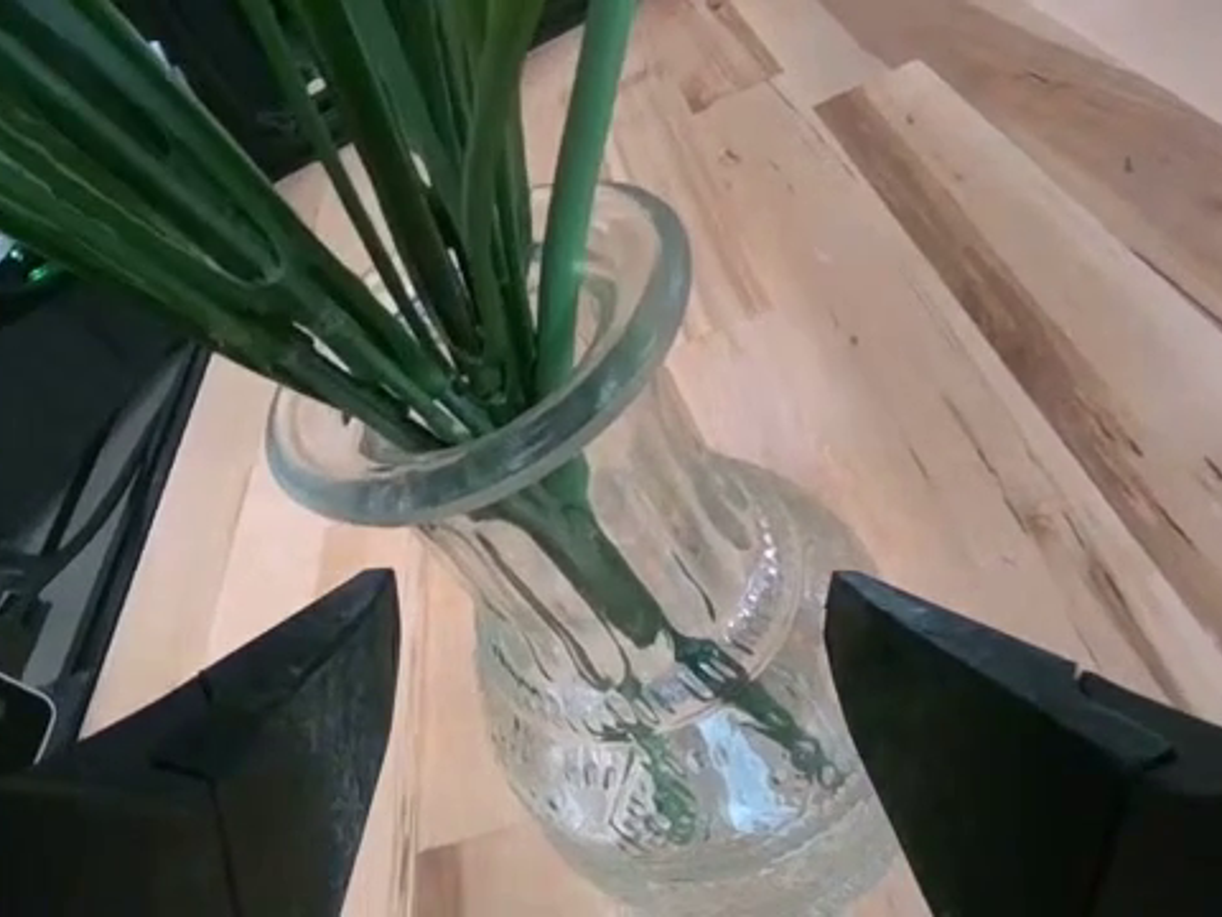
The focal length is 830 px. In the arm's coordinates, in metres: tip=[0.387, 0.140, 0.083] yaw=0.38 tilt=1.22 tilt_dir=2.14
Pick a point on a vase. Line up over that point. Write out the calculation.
Vase: pixel (721, 836)
Spot straight below the gripper: (791, 815)
Error right in the image: about -0.014 m
Error up in the image: about -0.002 m
Image right, in the arm's axes = (cos(yaw), sin(yaw)) = (cos(0.38), sin(0.38)) = (0.929, 0.371)
Image up, in the arm's axes = (-sin(yaw), cos(yaw)) = (-0.371, 0.929)
Move = error right * image right + error up * image up = -0.014 * (0.929, 0.371) + (-0.002) * (-0.371, 0.929) = (-0.012, -0.007) m
Goal = tip + move = (0.387, 0.140) + (-0.012, -0.007) = (0.375, 0.133) m
Length of the move = sqrt((-0.012)^2 + (-0.007)^2) = 0.014 m
Lined up to begin with (within 0.02 m)? 0.014 < 0.02, so yes
